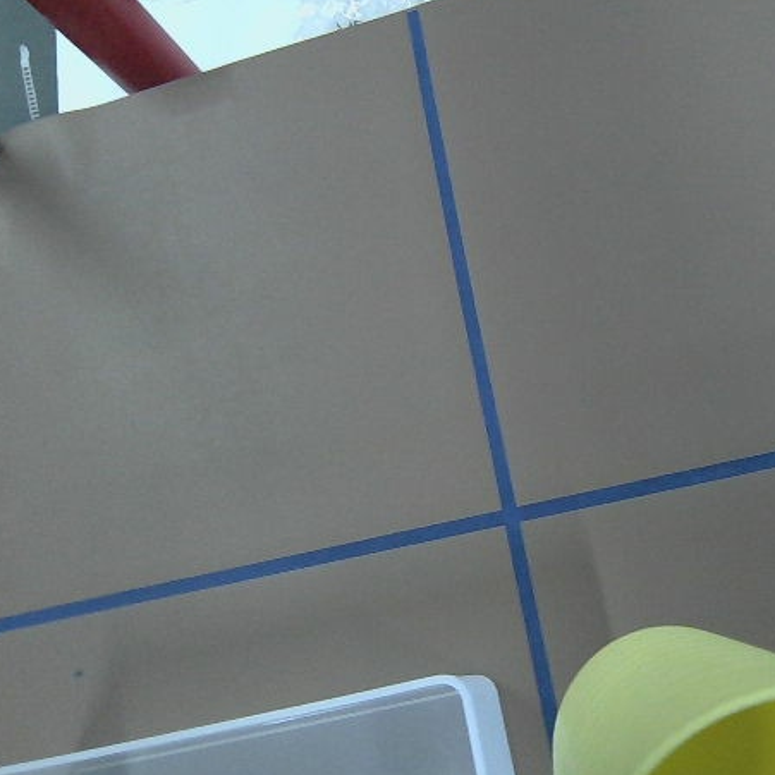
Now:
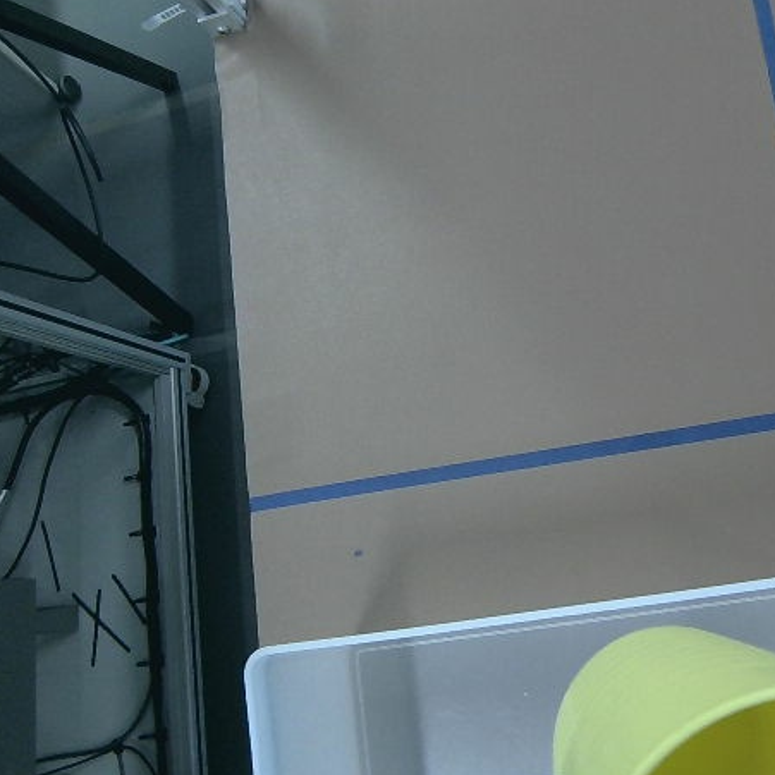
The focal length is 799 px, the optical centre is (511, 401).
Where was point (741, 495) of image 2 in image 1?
[421, 600]
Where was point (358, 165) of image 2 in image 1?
[90, 299]
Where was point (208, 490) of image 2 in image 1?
hidden
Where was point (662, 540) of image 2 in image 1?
[352, 646]
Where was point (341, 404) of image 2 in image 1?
[67, 528]
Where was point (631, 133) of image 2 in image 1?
[331, 267]
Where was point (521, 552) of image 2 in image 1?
[227, 664]
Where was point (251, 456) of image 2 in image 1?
out of view
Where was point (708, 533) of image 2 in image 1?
[392, 637]
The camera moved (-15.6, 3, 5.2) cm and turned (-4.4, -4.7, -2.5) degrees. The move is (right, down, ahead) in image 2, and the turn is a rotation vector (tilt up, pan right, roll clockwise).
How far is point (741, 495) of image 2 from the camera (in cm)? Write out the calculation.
Match in image 1: (421, 600)
Lens distortion: small
Corrected for the turn = (421, 600) rotated by (4.4, 4.7, 2.5) degrees = (481, 532)
Parallax in x = 481 - 741 = -260 px
Pixels from centre = 481 - 511 = -30 px
Depth = (focal length * move right - pixels from centre * move ahead) / parallax = (799 * (-15.6) - (-30) * 5.2) / (-260) = (-12464.4 - (-156)) / (-260) = -12308.4 / (-260) = 47.3 cm
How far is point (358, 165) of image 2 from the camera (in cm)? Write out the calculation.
Match in image 1: (90, 299)
Lens distortion: small
Corrected for the turn = (90, 299) rotated by (4.4, 4.7, 2.5) degrees = (171, 225)
Parallax in x = 171 - 358 = -187 px
Pixels from centre = 171 - 511 = -340 px
Depth = (focal length * move right - pixels from centre * move ahead) / parallax = (799 * (-15.6) - (-340) * 5.2) / (-187) = (-12464.4 - (-1768)) / (-187) = -10696.4 / (-187) = 57.2 cm
